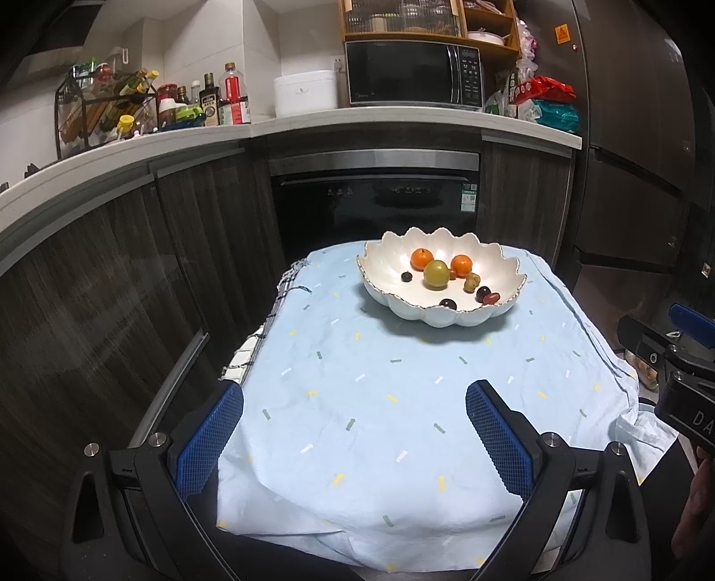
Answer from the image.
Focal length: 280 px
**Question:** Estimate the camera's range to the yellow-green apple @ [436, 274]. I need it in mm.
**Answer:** The yellow-green apple @ [436, 274] is at a depth of 450 millimeters.

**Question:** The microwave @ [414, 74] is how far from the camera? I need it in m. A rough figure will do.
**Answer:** The microwave @ [414, 74] lies at roughly 0.61 meters from the camera.

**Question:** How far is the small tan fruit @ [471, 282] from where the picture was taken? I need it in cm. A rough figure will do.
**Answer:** The distance from the camera to the small tan fruit @ [471, 282] is 44 centimeters.

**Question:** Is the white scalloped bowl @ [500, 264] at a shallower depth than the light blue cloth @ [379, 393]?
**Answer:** No.

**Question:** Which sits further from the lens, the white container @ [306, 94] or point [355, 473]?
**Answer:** Of point [355, 473] and the white container @ [306, 94], the one with the larger depth is the white container @ [306, 94].

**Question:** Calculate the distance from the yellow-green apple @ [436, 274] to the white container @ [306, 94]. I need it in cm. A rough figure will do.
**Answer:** The Euclidean distance from the yellow-green apple @ [436, 274] to the white container @ [306, 94] measures 77 centimeters.

